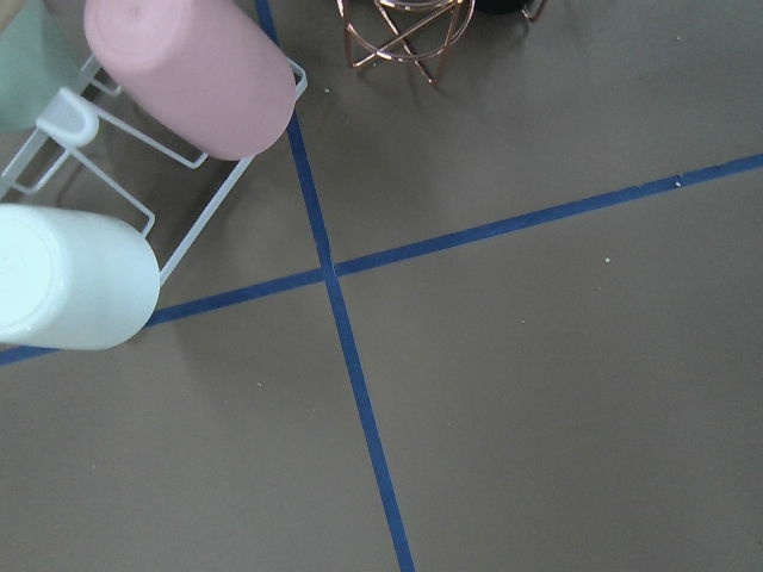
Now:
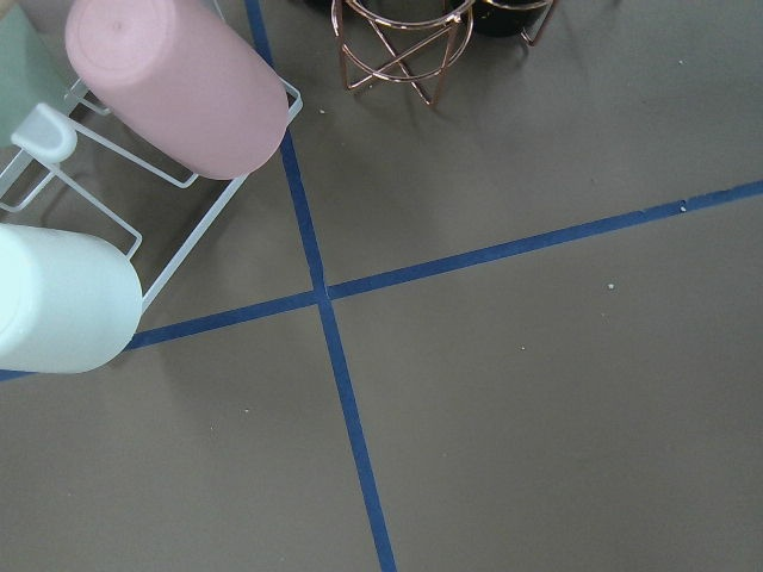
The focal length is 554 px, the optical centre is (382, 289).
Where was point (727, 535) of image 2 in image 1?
[718, 494]
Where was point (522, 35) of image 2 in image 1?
[523, 12]
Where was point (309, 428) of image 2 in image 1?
[320, 399]
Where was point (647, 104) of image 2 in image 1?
[645, 80]
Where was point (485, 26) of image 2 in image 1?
[486, 4]
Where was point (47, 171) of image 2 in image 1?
[60, 152]
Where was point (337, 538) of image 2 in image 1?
[349, 501]
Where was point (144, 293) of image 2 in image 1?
[160, 272]
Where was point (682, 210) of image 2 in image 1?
[677, 185]
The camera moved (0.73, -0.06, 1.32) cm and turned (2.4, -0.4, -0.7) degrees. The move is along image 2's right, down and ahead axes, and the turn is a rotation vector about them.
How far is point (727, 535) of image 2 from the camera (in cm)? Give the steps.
In image 1: (718, 494)
Lens distortion: small
Corrected for the turn = (718, 494) rotated by (-2.4, 0.4, 0.7) degrees = (726, 526)
Disparity in y = 526 - 535 = -9 px, too small to triangulate
Depth ≈ 37.3 cm
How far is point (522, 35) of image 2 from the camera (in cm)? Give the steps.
In image 1: (523, 12)
Lens distortion: small
Corrected for the turn = (523, 12) rotated by (-2.4, 0.4, 0.7) degrees = (527, 42)
Disparity in y = 42 - 35 = 7 px, too small to triangulate
Depth ≈ 40.1 cm
